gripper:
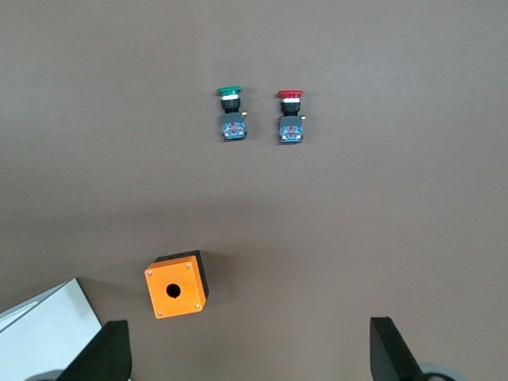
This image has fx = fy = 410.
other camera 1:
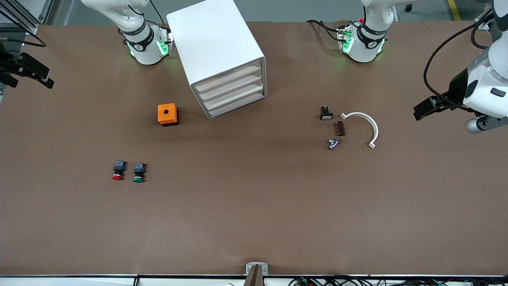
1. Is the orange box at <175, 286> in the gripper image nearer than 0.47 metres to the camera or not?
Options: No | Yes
No
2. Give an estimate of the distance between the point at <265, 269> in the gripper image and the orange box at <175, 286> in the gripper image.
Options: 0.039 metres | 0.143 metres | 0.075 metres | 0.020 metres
0.143 metres
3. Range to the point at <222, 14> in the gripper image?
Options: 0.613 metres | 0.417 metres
0.613 metres
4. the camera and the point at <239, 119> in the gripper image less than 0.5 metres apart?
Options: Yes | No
No
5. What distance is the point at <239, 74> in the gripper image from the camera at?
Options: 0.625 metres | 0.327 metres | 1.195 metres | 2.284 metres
0.625 metres
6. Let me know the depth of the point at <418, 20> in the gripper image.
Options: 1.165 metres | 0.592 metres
0.592 metres
